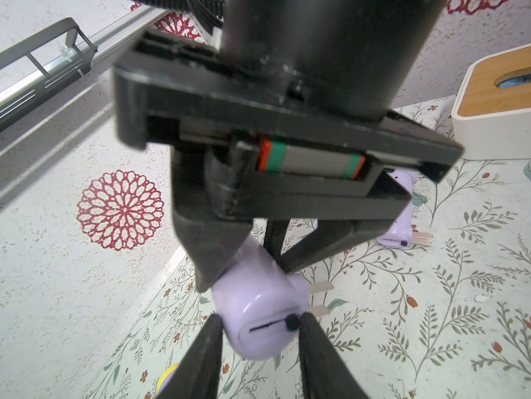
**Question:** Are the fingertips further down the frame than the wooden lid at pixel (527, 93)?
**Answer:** Yes.

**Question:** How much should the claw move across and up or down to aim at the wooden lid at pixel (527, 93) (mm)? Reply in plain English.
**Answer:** 271 millimeters to the right and 73 millimeters up should do it.

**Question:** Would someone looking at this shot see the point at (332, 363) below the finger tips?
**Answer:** Yes.

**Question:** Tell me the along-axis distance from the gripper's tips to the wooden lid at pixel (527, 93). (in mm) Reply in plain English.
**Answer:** Roughly 188 millimeters.

